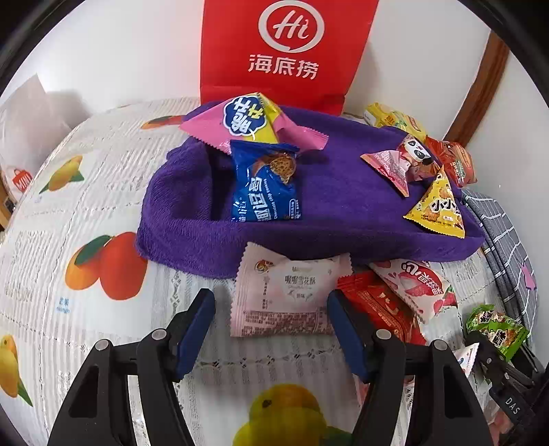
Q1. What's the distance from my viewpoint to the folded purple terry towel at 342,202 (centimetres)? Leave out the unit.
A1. 18.7

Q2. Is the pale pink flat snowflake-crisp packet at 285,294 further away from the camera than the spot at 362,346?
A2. yes

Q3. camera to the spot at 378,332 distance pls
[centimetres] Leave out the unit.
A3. 7.3

